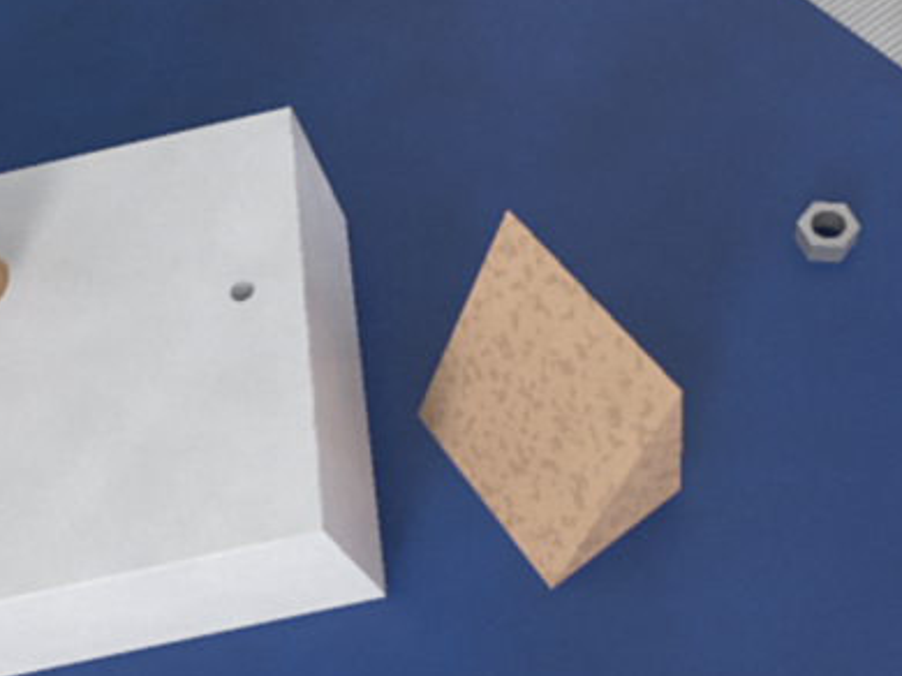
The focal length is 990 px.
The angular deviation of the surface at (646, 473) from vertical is 0°.
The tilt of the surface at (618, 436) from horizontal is 54°.
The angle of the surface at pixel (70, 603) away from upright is 0°.
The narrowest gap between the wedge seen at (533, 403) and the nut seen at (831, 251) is 80 mm.
